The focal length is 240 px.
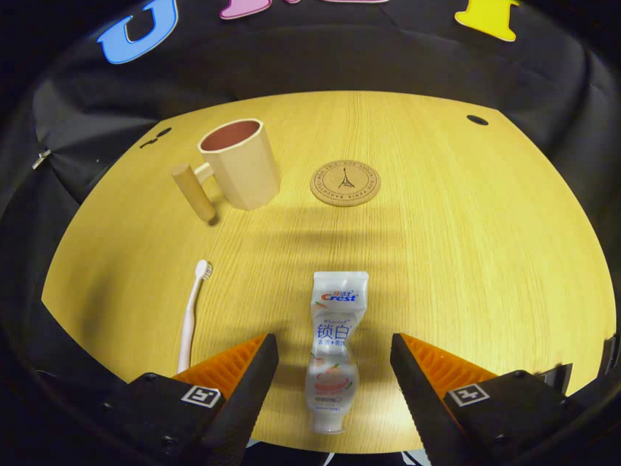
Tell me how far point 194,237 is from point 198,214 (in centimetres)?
4.3

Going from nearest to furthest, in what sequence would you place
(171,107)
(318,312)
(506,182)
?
(318,312) → (506,182) → (171,107)

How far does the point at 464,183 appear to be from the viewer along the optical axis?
0.28 metres

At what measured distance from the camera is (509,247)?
207 millimetres

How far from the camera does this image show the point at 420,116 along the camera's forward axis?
427 millimetres

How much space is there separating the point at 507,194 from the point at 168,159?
2.221 ft

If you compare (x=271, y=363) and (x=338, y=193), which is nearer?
(x=271, y=363)

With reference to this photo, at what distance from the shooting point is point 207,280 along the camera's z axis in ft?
0.81

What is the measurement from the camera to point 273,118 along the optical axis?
0.49m

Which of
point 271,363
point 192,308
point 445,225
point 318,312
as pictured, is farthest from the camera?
point 445,225

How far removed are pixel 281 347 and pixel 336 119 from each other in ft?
1.55

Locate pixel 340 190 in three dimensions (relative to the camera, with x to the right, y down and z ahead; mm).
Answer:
(38, -63, 298)

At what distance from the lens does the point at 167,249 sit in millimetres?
287

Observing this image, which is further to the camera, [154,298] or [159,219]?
[159,219]

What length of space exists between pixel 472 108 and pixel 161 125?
3.414ft

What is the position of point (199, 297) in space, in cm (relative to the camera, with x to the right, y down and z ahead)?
(-12.7, 8.1, 23.5)

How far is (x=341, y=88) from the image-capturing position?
1.821ft

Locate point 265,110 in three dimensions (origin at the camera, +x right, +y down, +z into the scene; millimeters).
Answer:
(-125, -360, 529)

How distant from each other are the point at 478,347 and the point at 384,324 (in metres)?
0.10

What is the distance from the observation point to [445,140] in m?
0.36

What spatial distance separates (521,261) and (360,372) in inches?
9.14

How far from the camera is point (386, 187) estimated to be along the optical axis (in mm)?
295

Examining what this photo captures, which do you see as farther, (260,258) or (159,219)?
(159,219)
